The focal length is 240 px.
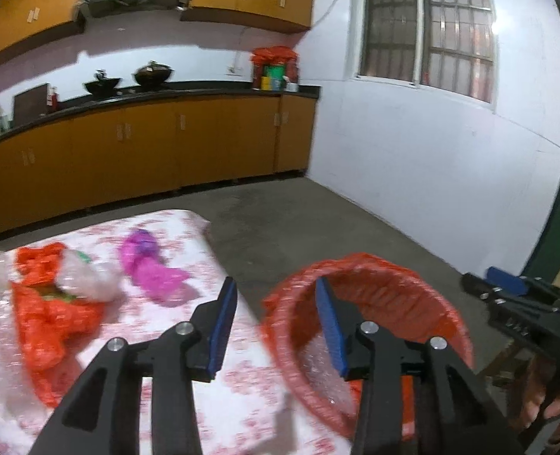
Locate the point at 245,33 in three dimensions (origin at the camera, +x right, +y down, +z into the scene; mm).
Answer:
(-322, -1842, 1697)

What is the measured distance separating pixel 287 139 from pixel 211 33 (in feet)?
4.159

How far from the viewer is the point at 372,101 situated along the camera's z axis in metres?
1.434

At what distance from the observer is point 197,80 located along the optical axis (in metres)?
1.737

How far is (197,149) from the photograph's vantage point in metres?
1.557

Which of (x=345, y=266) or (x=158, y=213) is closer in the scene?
(x=345, y=266)

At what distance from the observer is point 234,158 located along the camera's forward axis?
69.09 inches

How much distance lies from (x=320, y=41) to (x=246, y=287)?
6.753ft

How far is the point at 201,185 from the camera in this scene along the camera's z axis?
5.895 feet

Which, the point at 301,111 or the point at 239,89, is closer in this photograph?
the point at 239,89

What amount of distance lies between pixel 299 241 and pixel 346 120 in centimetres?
106.0

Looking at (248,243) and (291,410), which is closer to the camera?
(291,410)

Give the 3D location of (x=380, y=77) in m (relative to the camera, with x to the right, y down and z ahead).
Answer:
(0.802, -1.189, 1.501)

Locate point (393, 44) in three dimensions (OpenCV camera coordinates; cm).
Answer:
(88.5, -141.6, 128.4)

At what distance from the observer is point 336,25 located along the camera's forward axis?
1412mm

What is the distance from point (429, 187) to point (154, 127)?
5.897 feet

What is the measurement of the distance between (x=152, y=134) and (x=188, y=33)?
1081mm

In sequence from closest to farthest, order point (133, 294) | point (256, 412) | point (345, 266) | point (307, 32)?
1. point (256, 412)
2. point (133, 294)
3. point (345, 266)
4. point (307, 32)

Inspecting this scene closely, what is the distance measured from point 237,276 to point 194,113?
113.1 centimetres

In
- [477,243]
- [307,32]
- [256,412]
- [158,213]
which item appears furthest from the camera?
[307,32]

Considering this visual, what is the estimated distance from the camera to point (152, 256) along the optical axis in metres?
0.289

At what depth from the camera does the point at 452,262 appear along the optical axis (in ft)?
3.891

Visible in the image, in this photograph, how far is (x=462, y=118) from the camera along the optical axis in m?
0.934
